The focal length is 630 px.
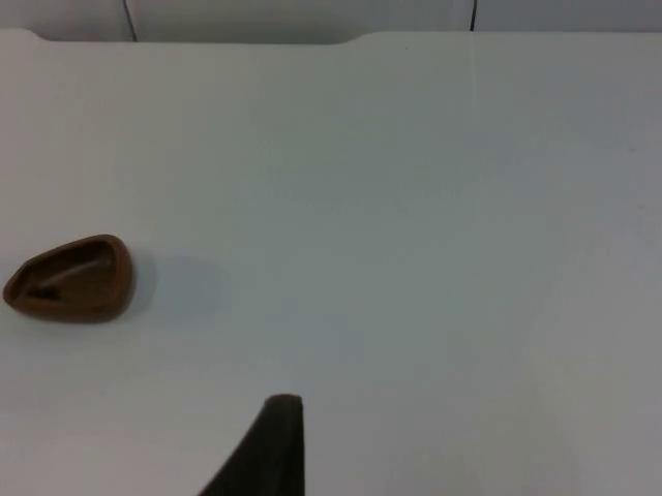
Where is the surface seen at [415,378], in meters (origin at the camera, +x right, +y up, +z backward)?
(0.059, -0.078, -0.435)

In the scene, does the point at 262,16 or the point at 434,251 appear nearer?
the point at 434,251

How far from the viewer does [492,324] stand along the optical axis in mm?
461

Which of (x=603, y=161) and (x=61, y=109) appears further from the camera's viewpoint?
(x=61, y=109)

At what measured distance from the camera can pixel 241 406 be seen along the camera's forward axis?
1.402 ft

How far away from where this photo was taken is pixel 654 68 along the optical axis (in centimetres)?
66.0

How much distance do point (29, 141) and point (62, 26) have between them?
209mm

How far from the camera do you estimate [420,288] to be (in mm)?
485

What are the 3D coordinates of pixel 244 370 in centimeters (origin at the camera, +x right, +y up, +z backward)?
(-6.0, -7.4, -44.5)

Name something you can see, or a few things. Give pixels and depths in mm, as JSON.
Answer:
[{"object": "cup", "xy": [77, 279], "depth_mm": 496}]

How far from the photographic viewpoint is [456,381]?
43.2 centimetres

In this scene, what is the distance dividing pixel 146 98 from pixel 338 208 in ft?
0.860

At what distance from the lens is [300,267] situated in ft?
1.656

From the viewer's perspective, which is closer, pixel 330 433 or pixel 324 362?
pixel 330 433

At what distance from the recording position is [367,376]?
438 mm

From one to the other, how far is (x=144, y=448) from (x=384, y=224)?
25.6 cm

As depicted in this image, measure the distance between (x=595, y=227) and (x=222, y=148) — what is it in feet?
1.117

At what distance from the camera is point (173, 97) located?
2.170 ft
